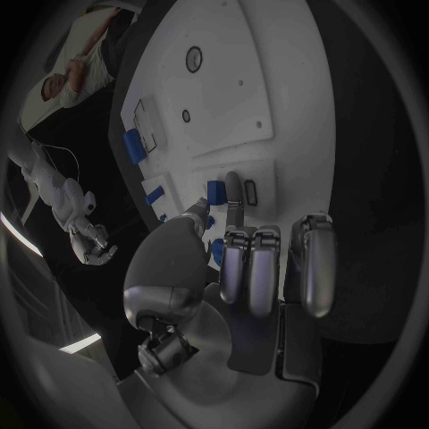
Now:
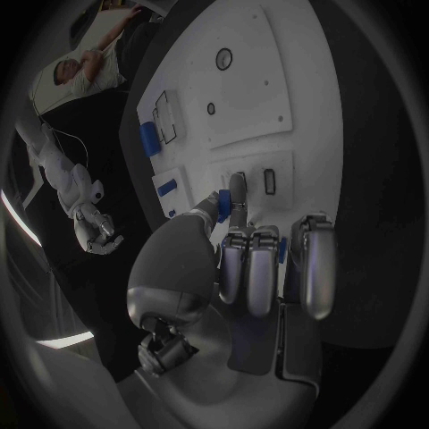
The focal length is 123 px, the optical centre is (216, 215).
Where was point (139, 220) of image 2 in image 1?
[137, 218]
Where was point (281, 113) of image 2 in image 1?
[260, 118]
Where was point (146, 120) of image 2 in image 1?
[129, 127]
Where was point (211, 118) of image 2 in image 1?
[187, 126]
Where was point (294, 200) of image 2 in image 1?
[279, 210]
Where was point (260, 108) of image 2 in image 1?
[236, 113]
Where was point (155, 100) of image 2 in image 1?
[133, 108]
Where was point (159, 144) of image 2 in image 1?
[144, 151]
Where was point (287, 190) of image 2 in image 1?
[269, 202]
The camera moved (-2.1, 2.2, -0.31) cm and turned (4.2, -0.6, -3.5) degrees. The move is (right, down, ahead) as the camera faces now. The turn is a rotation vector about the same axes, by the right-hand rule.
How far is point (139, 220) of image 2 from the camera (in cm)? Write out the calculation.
Match in image 1: (137, 218)
Lens distortion: too large to triangulate
Depth by eye ≈ 129.5 cm
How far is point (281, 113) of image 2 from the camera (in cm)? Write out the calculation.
Match in image 1: (260, 118)
Lens distortion: too large to triangulate
Depth by eye ≈ 8.8 cm
